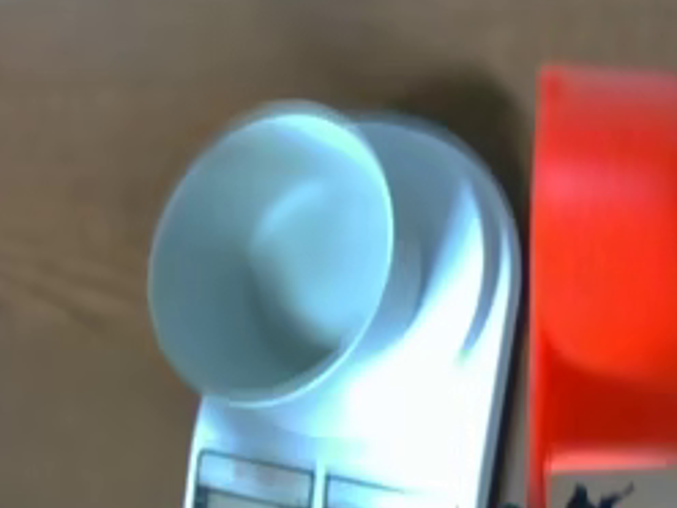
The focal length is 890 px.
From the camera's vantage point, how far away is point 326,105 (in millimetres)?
480

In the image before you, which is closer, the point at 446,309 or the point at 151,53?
the point at 446,309

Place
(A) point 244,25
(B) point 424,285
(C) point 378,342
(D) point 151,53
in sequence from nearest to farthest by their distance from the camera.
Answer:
(C) point 378,342 → (B) point 424,285 → (A) point 244,25 → (D) point 151,53

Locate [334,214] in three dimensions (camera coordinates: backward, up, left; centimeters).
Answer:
(-40.1, 1.7, 0.0)

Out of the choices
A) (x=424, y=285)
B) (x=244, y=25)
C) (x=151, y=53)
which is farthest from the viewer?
(x=151, y=53)

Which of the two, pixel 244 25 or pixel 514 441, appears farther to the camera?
pixel 244 25

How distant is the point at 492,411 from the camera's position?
364 mm

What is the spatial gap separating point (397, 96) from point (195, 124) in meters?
0.132

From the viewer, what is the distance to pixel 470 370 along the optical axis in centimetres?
36.9

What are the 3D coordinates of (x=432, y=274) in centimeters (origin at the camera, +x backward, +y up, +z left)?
(-37.0, -0.9, -4.0)

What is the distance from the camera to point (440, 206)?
37.6cm

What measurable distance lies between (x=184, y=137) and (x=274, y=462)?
0.205 meters

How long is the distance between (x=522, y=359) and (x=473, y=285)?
4.6 cm

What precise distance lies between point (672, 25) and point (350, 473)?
24.5cm

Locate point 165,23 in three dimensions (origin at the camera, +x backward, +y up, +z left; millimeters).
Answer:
(-566, 138, 99)

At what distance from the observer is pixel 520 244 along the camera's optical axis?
38.3 cm

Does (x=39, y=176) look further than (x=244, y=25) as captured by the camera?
Yes

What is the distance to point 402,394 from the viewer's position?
0.372 metres

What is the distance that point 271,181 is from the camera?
40.6cm

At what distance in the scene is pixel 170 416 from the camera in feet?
1.598

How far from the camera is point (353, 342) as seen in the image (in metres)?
0.330

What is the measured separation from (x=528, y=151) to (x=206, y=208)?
14.6 cm

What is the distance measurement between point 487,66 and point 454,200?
0.090 metres
